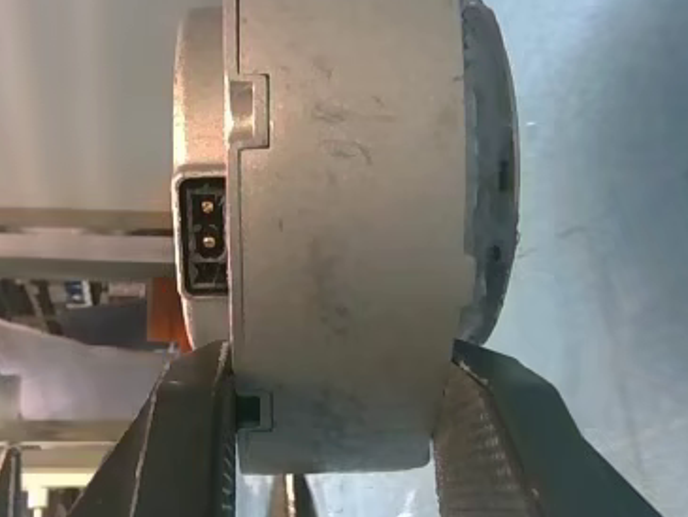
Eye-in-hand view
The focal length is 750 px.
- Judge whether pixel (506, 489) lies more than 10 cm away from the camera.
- nope
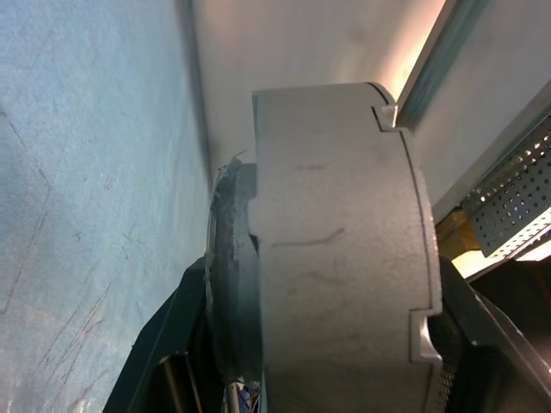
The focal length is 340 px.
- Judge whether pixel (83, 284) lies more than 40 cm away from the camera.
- nope
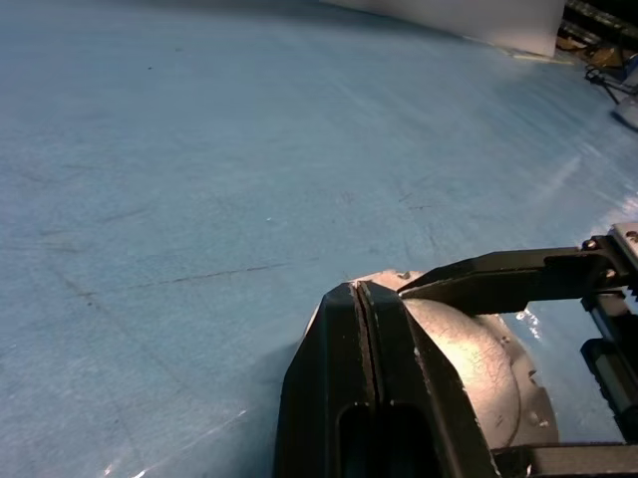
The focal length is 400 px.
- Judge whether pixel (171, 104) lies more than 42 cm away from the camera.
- nope
